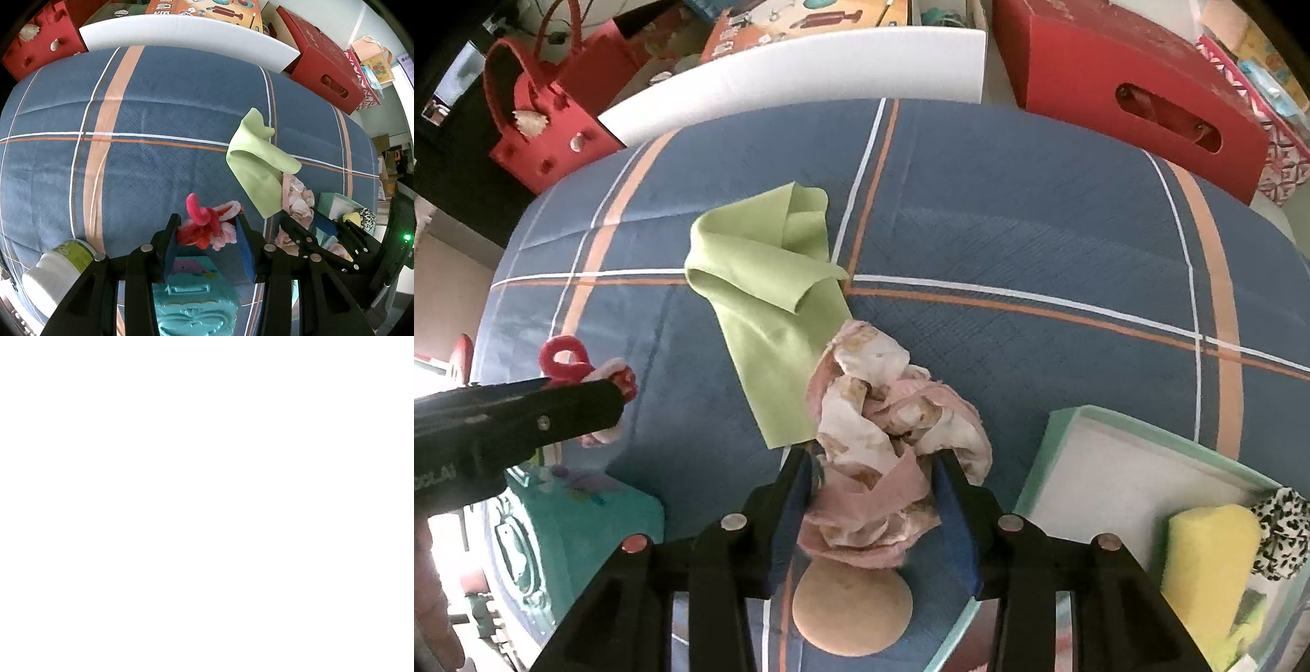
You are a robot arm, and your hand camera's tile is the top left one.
Is the red-and-pink plush toy seen at (204,225) nearer than 9.7in to the camera or not? (yes/no)
=> yes
Would the blue plaid cloth seen at (160,108) be more than 3in from the camera in this shot? (yes/no)
=> yes
depth from camera for the point at (257,218)
Answer in inches.
=> 7in or so.
camera to the teal case seen at (194,302) distance pls
Answer in inches.
=> It's 3in away.
